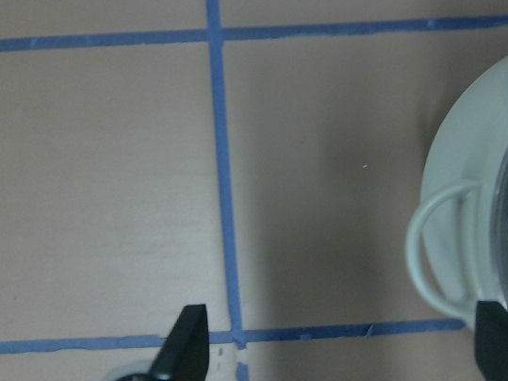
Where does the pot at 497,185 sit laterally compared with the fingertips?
Best guess: 7.8cm right.
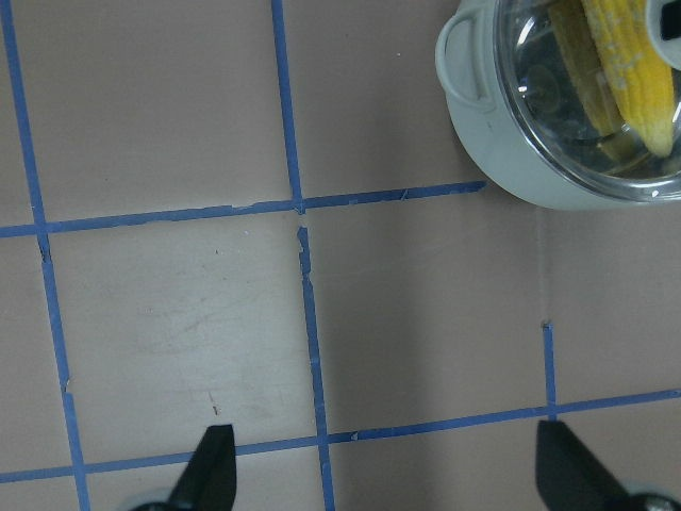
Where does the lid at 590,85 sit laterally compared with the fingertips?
Best guess: 20.3cm right.
